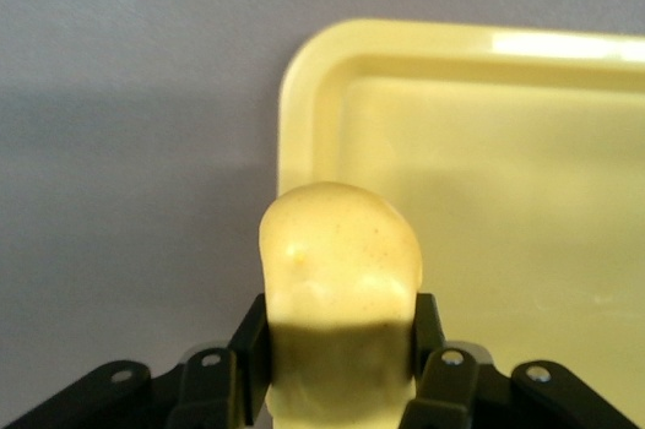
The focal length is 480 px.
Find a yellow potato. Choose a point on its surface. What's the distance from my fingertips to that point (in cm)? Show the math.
Where the fingertips would meet: pixel (345, 340), depth ~ 16.4 cm
Yellow potato: pixel (340, 253), depth ~ 14.3 cm
Forward = object depth - fingertip depth = 14.3 - 16.4 = -2.1 cm
Right of the fingertips ~ 0.0 cm
Down from the fingertips ~ -3.4 cm
Distance = sqrt(forward**2 + right**2 + down**2) = sqrt((-2.1)**2 + 0.0**2 + (-3.4)**2) = 4.0 cm
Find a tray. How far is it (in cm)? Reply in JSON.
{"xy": [574, 174], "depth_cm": 24.1}
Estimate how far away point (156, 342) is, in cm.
25.6
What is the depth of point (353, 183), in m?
0.24
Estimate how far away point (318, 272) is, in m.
0.14
